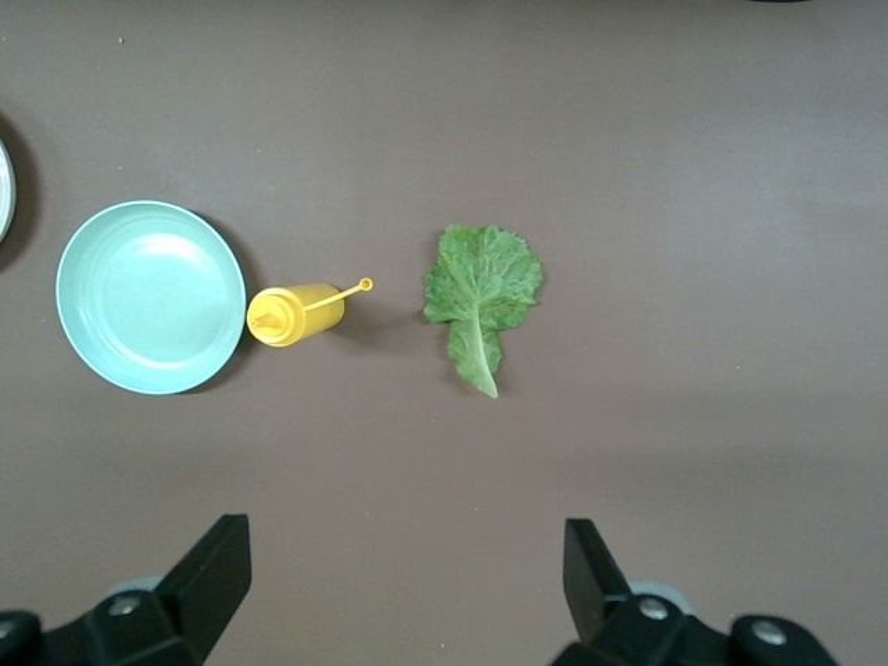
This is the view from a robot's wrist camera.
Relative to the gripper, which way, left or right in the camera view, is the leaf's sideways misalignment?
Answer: Right.
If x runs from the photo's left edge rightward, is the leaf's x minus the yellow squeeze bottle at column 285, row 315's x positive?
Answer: Yes.
